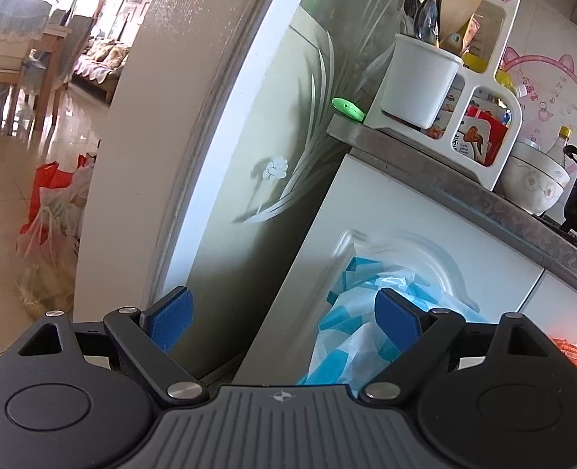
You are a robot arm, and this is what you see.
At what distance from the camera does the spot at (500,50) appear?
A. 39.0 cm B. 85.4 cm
A
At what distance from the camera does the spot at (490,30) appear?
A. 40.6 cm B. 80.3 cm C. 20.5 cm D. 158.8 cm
A
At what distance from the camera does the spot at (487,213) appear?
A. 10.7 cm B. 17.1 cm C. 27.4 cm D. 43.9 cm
D
